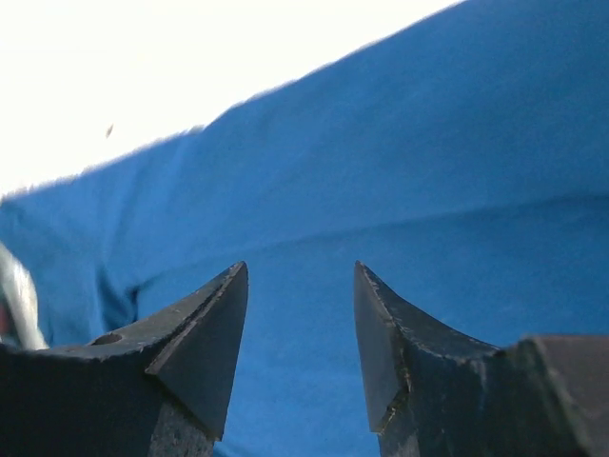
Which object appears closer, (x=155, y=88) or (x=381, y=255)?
(x=381, y=255)

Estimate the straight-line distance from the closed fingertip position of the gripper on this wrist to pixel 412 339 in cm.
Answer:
7.9

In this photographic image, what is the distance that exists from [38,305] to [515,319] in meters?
0.530

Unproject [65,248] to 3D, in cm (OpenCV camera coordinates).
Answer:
(-26.3, 2.4, 39.5)

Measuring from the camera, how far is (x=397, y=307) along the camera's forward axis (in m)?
0.097

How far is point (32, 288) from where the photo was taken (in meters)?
0.472

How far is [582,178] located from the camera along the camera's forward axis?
0.175 m

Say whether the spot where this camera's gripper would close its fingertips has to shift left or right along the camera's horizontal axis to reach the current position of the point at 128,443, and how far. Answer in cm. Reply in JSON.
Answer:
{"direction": "left", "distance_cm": 2.5}

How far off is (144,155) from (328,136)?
0.170m

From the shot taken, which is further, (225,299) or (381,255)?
(381,255)

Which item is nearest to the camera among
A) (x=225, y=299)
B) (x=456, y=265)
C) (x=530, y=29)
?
(x=225, y=299)

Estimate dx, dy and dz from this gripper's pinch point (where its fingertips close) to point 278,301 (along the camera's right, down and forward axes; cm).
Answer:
(-2.0, 3.8, 13.4)

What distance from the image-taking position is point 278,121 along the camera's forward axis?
243 mm

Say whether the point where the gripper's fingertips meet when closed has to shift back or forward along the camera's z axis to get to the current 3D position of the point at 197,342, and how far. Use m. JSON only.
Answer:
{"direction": "back", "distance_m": 0.063}

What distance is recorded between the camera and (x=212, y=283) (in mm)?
120

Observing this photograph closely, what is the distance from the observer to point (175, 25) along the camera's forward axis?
268 mm

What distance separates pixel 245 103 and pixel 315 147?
0.195 feet

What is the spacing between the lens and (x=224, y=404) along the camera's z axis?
0.368 feet

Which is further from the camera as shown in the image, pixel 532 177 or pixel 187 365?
pixel 532 177

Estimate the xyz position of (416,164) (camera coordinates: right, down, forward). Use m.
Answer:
(0.059, -0.035, 0.210)

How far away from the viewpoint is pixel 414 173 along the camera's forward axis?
8.35 inches

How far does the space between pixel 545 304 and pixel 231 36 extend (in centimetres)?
24.9

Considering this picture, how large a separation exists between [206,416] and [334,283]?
16.7 centimetres

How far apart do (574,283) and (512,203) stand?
0.050m

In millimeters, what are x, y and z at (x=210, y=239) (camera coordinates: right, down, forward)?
(-81, 10, 299)

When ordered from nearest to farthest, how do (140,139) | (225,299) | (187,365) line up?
1. (187,365)
2. (225,299)
3. (140,139)

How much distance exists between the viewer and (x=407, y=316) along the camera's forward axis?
0.301ft
